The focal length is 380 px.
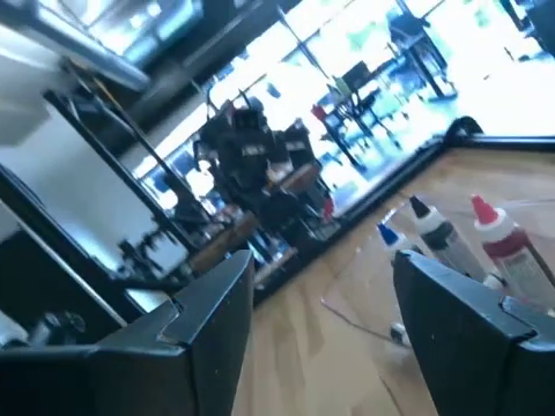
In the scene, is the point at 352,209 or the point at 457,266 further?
the point at 352,209

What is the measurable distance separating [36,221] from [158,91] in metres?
3.837

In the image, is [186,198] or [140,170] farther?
[140,170]

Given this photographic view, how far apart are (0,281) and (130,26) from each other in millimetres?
2563

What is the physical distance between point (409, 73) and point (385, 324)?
13.033 feet

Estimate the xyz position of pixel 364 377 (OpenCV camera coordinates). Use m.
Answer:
(0.095, 0.184, 0.406)

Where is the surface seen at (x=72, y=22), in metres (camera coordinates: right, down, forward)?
(-1.542, -1.399, 2.909)

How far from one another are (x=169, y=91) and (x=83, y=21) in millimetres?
1095

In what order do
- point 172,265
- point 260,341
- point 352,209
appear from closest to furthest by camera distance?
point 260,341 → point 352,209 → point 172,265

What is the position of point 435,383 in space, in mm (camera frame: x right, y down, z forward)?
(35, 39, 83)

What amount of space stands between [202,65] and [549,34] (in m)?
3.368

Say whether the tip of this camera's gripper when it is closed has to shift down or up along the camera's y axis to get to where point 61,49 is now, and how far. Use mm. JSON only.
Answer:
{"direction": "up", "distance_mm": 1197}

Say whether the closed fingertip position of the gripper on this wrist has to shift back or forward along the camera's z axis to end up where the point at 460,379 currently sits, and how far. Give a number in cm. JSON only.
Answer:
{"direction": "back", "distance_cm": 3.7}

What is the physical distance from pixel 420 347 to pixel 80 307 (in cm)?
339.4

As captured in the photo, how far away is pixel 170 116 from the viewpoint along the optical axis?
13.938 ft

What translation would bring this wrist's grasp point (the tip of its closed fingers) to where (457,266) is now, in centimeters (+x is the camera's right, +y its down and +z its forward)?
(17.7, 4.5, 28.8)

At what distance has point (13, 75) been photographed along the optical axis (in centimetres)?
326.0

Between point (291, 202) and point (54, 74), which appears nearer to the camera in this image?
point (291, 202)

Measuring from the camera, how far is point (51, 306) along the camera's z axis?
2.981 m

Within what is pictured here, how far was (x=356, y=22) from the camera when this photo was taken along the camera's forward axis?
3915mm

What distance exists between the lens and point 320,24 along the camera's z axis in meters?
3.965

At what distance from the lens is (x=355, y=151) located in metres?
3.831

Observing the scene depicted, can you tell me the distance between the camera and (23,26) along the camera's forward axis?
7.854 feet

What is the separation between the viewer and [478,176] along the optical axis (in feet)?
1.944

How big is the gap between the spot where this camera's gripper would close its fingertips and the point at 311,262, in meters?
0.701

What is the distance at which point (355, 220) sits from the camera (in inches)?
31.61

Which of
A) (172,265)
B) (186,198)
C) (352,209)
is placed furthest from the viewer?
(186,198)
